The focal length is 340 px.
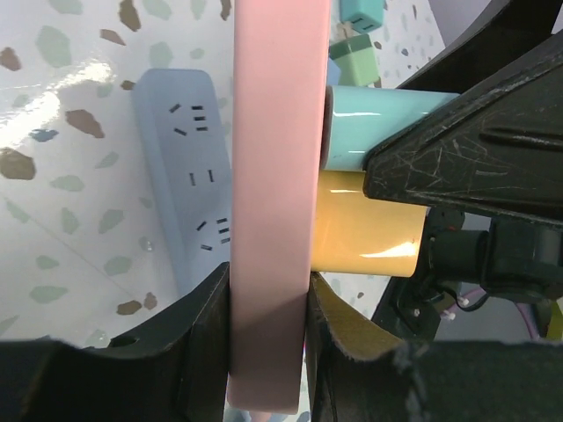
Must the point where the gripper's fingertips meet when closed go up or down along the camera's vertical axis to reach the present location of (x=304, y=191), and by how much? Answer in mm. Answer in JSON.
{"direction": "up", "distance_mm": 31}

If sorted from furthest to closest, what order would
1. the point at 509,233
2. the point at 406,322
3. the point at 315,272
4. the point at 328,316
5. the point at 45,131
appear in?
the point at 406,322 > the point at 509,233 > the point at 45,131 > the point at 315,272 > the point at 328,316

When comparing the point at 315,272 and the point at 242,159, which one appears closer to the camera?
the point at 242,159

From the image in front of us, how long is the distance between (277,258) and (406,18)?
1.405ft

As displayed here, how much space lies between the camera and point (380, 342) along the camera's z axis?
0.070 meters

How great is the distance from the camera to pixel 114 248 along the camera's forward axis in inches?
7.85

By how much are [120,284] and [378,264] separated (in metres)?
0.153

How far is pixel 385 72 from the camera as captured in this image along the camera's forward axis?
0.387 metres

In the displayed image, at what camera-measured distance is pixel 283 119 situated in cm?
9.9

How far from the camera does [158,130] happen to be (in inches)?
7.48

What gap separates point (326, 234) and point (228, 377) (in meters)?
0.062

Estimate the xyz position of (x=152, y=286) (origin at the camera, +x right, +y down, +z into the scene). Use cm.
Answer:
(-8.4, 4.5, 21.4)

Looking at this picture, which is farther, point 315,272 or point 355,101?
point 315,272

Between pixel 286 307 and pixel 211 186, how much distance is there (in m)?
0.118

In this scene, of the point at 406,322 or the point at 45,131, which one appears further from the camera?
the point at 406,322

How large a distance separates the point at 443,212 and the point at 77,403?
1.551 feet

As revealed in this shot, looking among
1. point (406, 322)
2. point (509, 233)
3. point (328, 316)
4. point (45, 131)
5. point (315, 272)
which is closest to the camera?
point (328, 316)

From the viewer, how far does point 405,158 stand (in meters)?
0.101

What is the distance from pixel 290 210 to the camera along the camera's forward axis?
10.6cm

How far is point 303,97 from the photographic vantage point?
0.098 meters

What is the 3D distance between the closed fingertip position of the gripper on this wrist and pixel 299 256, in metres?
0.042

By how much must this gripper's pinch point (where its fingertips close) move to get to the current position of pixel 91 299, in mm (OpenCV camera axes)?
(-102, 24, 43)

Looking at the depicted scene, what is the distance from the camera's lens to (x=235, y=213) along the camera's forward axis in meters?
0.106

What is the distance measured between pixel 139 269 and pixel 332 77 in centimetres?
21.3

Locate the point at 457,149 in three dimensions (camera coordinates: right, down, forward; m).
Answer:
(0.049, -0.019, 0.098)

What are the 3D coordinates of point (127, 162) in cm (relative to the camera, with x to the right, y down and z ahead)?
(-9.6, -3.1, 20.5)

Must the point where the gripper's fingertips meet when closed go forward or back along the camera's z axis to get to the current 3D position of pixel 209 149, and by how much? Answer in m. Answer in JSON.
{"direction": "forward", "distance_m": 0.062}
